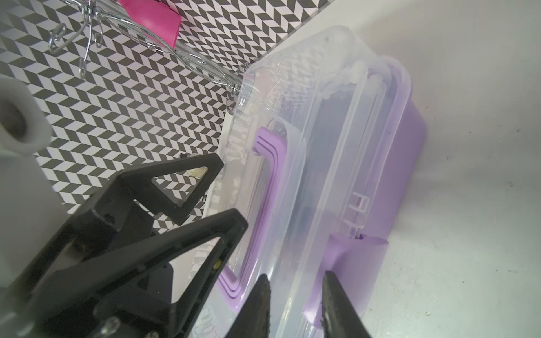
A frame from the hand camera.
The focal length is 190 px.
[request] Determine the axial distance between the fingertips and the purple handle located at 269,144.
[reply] Still 2.9 inches.
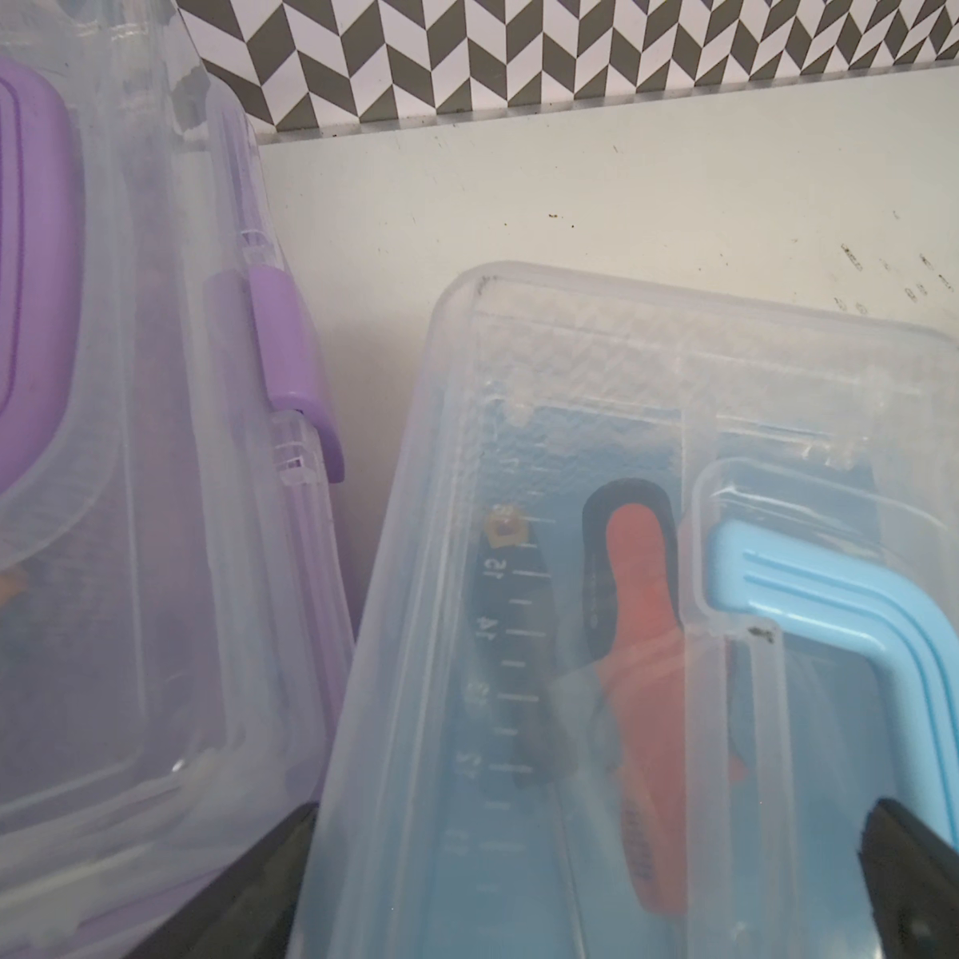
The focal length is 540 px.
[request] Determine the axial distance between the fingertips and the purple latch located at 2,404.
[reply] Still 1.3 inches.
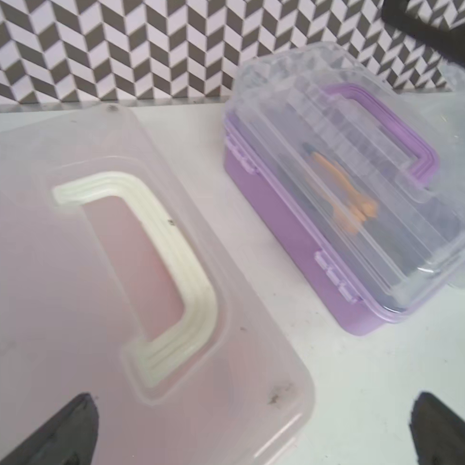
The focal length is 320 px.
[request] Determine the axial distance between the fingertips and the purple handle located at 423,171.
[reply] Still 8.6 inches.
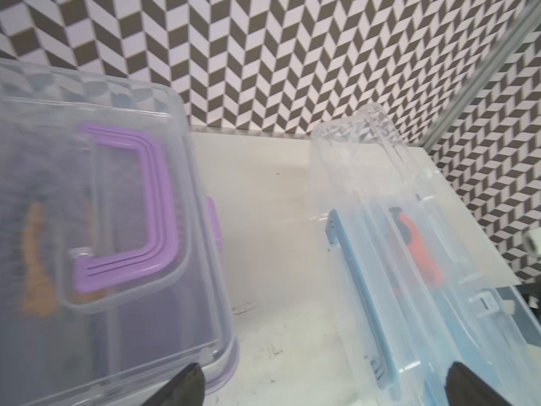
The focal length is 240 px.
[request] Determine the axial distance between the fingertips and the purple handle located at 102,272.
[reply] Still 2.0 inches.
